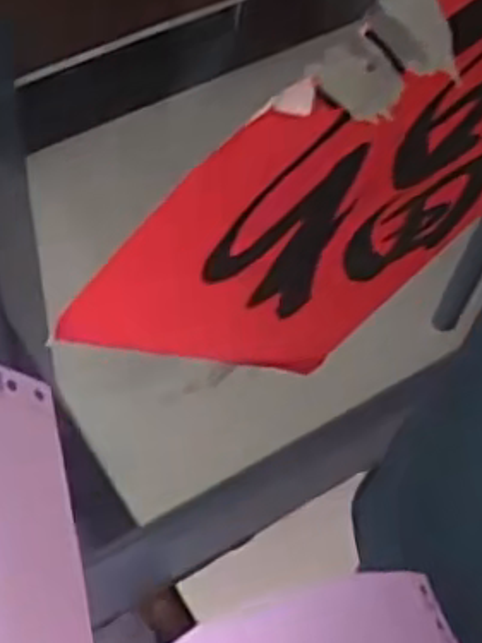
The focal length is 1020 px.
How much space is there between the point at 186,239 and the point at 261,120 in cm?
10.8

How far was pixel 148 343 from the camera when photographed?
33.96 inches

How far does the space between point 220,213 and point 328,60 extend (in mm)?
138

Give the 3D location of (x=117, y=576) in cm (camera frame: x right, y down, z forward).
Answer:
(-16.1, 33.3, 130.9)

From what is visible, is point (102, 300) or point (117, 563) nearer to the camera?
point (102, 300)

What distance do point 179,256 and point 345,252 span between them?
0.239 meters

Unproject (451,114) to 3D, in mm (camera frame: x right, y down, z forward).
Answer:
(174, -171, 862)

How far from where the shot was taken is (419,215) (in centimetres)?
97.7

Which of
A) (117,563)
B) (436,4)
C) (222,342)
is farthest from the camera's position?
(117,563)

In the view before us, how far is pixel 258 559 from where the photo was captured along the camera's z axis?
153.7 centimetres

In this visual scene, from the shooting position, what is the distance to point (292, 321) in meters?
0.997

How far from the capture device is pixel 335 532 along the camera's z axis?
5.125 ft

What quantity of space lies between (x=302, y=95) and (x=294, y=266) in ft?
0.801

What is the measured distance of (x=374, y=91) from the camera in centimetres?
75.0

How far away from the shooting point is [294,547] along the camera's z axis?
154.8 cm

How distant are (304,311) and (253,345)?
0.199 feet

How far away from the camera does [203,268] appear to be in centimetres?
80.4

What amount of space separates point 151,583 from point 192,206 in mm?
788

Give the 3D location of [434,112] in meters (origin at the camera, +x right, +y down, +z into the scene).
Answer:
(0.156, -0.168, 0.839)

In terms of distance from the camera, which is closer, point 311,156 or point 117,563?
point 311,156

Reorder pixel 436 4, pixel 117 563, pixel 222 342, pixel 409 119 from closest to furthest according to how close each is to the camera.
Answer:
pixel 436 4, pixel 409 119, pixel 222 342, pixel 117 563

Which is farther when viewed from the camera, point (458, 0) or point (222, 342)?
point (222, 342)

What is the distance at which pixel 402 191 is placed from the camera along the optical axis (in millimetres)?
921
